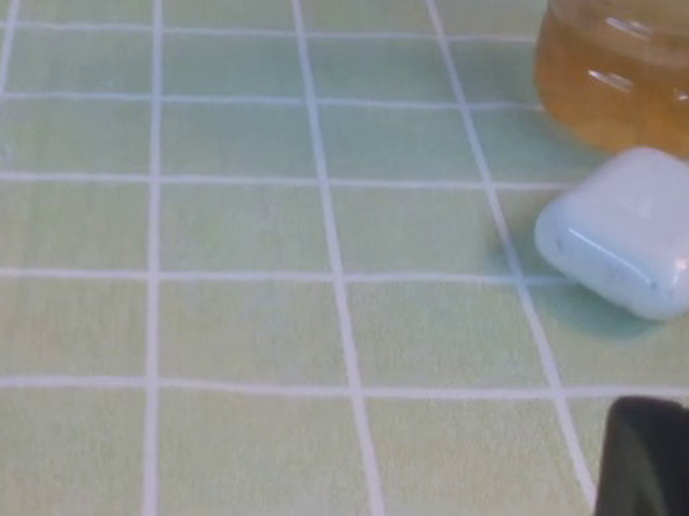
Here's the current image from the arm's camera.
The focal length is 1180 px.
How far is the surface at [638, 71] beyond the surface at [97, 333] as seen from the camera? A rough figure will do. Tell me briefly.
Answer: Looks like 5 centimetres.
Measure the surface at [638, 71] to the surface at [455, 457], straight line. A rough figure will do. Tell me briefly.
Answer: That's roughly 13 centimetres.
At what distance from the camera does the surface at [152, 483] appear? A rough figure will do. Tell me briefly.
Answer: It's about 25 centimetres away.
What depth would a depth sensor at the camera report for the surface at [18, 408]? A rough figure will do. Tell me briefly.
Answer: Roughly 26 centimetres from the viewpoint.
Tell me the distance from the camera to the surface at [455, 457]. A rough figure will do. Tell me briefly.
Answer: 27 centimetres or so.
